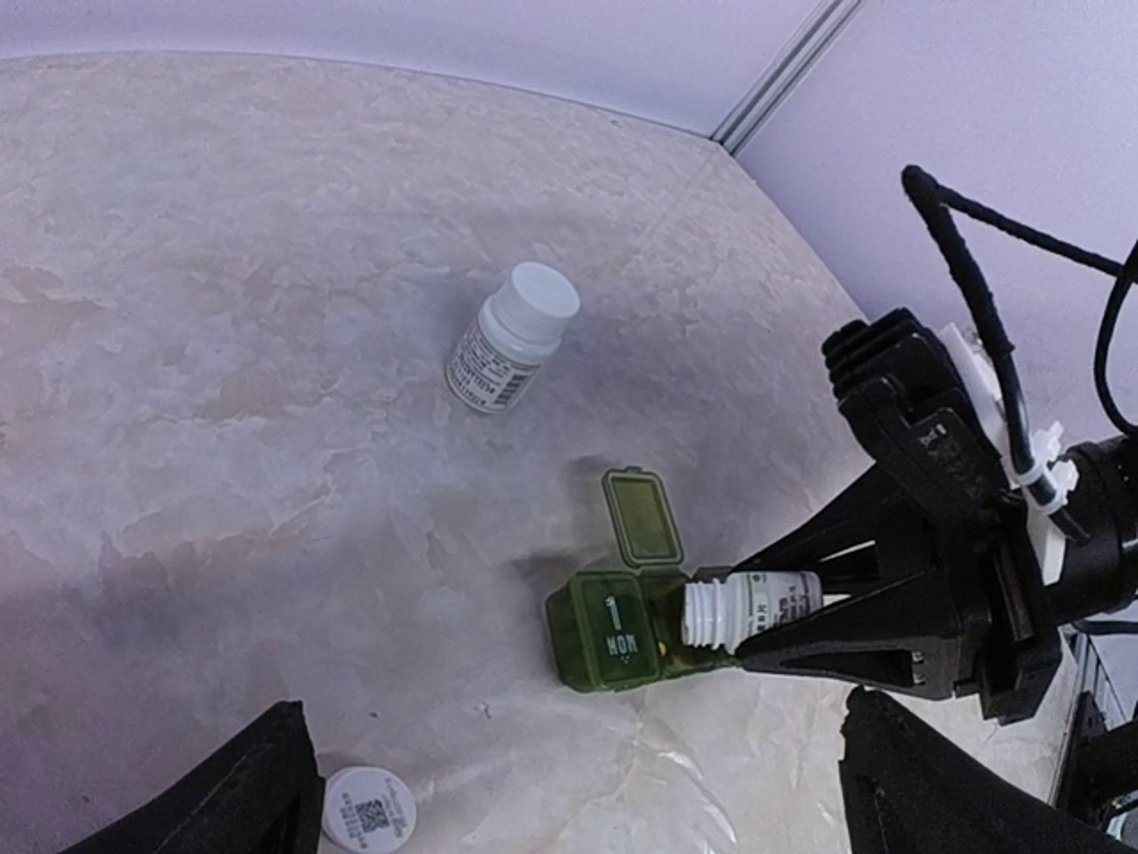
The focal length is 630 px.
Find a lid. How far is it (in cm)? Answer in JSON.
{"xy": [637, 507], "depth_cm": 24.0}
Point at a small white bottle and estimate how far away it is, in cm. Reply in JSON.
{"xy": [520, 324], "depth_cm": 22.3}
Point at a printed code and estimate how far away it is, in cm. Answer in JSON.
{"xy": [374, 817], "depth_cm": 14.0}
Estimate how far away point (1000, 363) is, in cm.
10.9
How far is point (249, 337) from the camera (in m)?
0.218
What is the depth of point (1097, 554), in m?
0.130
